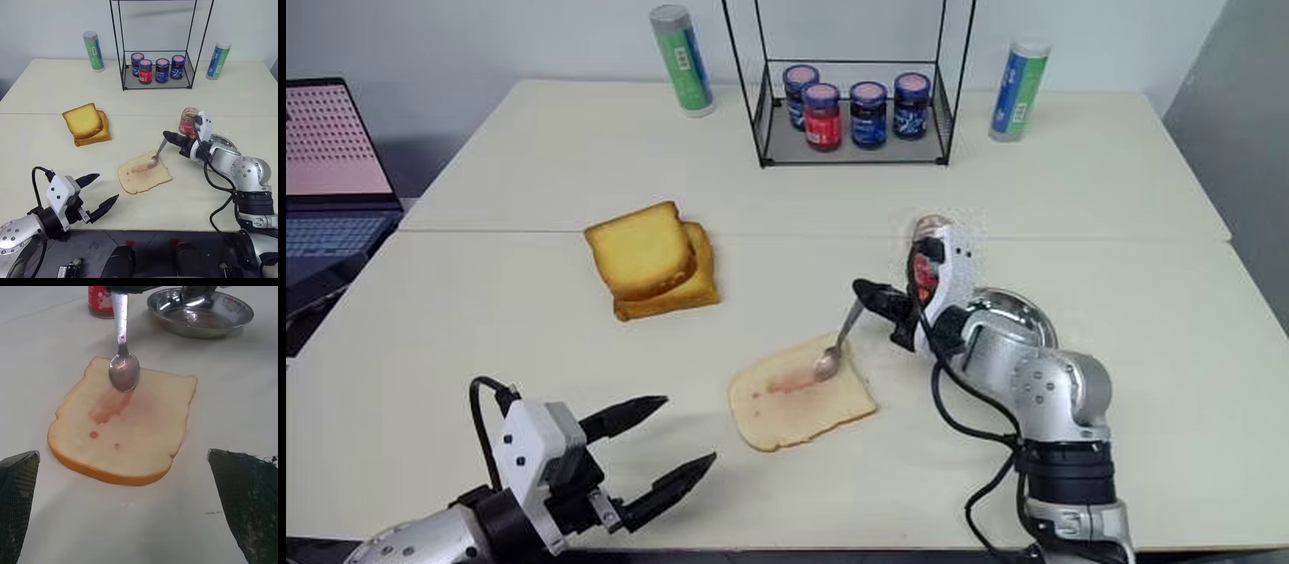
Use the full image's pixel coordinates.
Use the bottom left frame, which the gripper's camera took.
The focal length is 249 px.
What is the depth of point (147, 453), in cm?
17.5
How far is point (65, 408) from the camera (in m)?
0.203
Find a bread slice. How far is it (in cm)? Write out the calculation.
Pixel: (122, 426)
Endpoints: (58, 407), (184, 437)
Span in pixels = sqrt((184 - 58)^2 + (437 - 407)^2) = 130 px
True span: about 10.2 cm
Depth = focal length * true span / span in pixels = 249 * 10.2 / 130 = 19.5 cm
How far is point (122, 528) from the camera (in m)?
0.147
